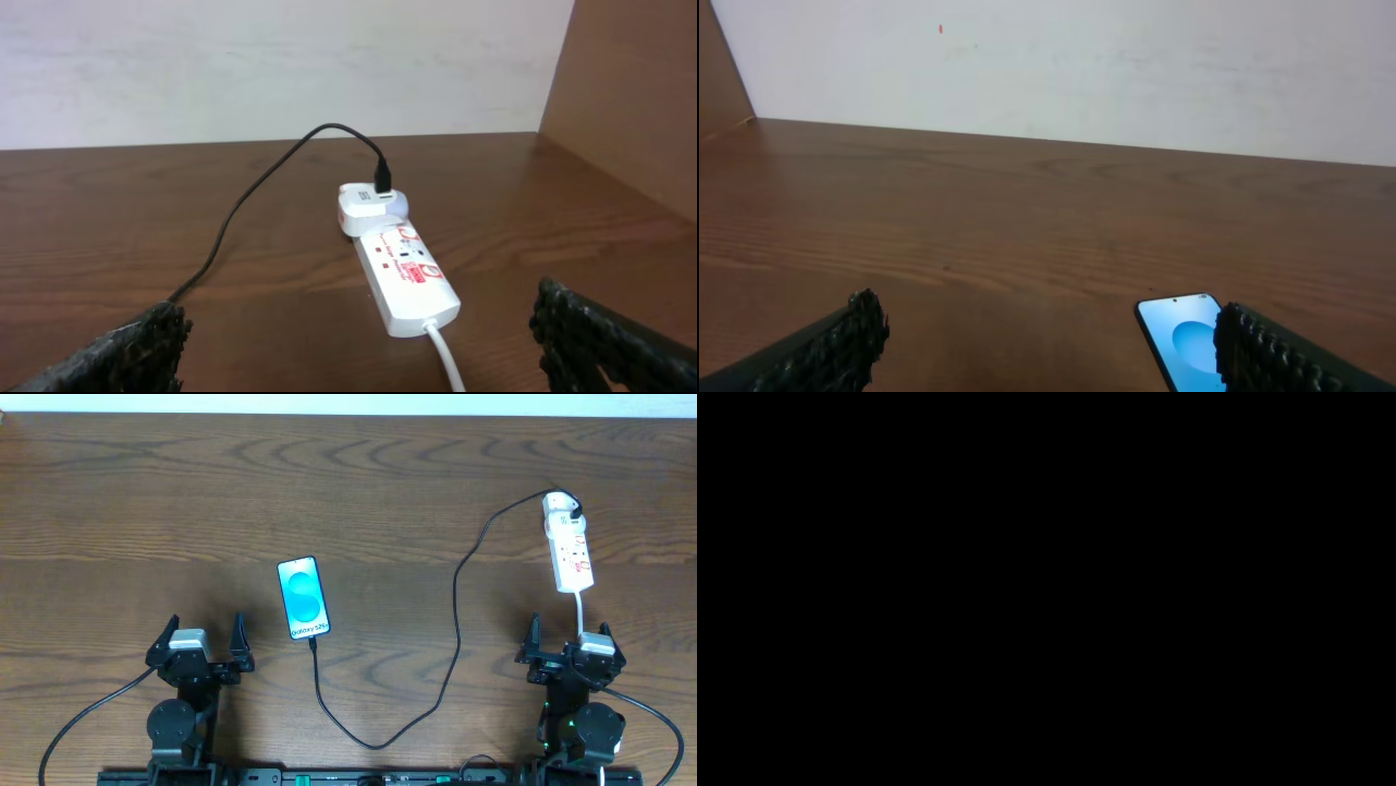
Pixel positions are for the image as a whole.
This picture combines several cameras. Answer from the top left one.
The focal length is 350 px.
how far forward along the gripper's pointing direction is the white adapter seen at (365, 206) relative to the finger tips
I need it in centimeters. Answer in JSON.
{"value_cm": 23.5}
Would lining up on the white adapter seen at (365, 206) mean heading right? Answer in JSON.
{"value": true}
